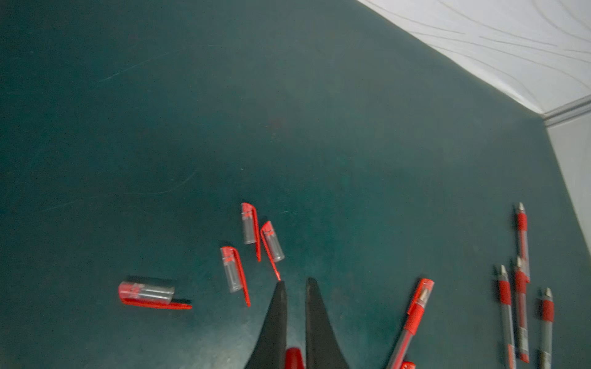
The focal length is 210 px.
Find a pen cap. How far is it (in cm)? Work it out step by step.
Location: (269, 235)
Opposite edges: (265, 223), (279, 260)
Size in pixels = √((279 − 265)² + (260 − 223)²) = 40 px
Actual size ≈ 3.6 cm
Distance = focal length × actual size / size in pixels = 210 × 3.6 / 40 = 18.9 cm
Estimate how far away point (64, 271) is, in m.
0.14
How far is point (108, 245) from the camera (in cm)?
15.4
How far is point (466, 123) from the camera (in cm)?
39.9
